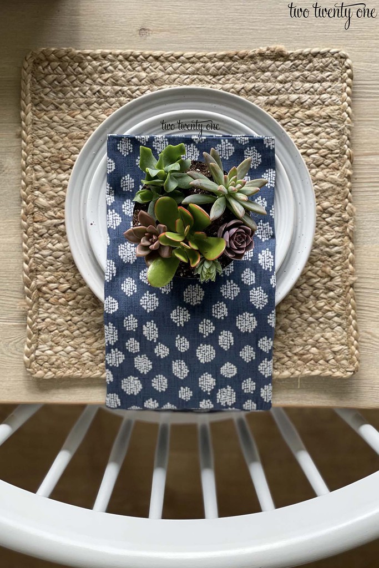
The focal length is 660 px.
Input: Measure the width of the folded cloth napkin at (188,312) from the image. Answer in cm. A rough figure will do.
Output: 18 cm.
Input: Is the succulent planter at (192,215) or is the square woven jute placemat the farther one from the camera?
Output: The square woven jute placemat.
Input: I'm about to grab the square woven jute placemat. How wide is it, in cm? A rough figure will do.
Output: 37 cm.
